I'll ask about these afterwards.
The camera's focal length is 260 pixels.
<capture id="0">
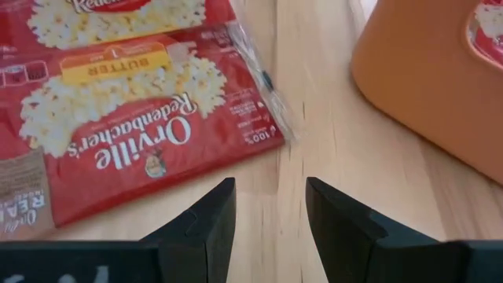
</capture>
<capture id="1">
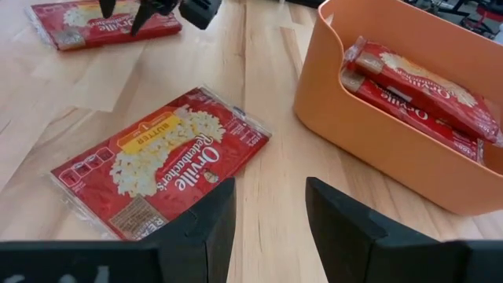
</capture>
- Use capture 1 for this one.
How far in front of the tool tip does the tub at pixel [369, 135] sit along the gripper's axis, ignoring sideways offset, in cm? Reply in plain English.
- Projected onto the approach axis, the distance from the fingertips to the tub at pixel [369, 135] comes to 14.3 cm.
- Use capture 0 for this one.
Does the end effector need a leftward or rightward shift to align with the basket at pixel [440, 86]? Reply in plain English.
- Relative to my fingers, the basket at pixel [440, 86] is on my right.
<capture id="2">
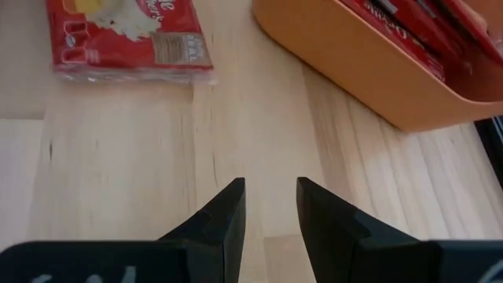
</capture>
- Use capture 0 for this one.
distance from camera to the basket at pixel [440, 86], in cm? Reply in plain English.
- The distance between the lens and the basket at pixel [440, 86] is 14.7 cm.
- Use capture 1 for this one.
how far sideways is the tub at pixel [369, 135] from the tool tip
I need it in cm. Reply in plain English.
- The left/right gap between the gripper fingers and the tub at pixel [369, 135] measures 10.7 cm to the right.
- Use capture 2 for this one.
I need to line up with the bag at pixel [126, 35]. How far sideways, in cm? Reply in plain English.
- To be in line with the bag at pixel [126, 35], the fingertips should slide 10.3 cm to the left.
